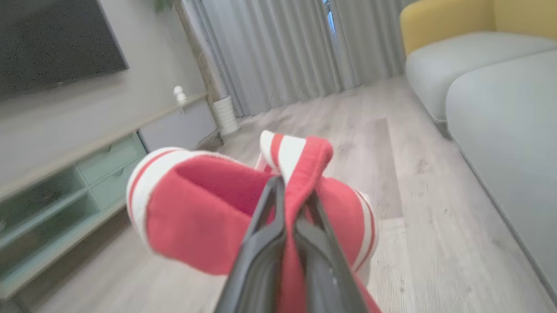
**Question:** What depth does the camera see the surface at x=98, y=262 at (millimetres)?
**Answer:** Its depth is about 1520 millimetres.

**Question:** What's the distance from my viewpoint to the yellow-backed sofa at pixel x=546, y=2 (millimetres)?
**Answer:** 1409 millimetres or so.

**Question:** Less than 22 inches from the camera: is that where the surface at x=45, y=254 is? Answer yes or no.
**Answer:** no

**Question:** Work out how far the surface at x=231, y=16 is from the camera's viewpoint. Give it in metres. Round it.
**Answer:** Depth: 3.44 metres.

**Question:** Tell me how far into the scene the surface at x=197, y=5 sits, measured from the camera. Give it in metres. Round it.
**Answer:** Close to 3.48 metres.

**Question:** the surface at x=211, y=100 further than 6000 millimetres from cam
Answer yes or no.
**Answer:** no

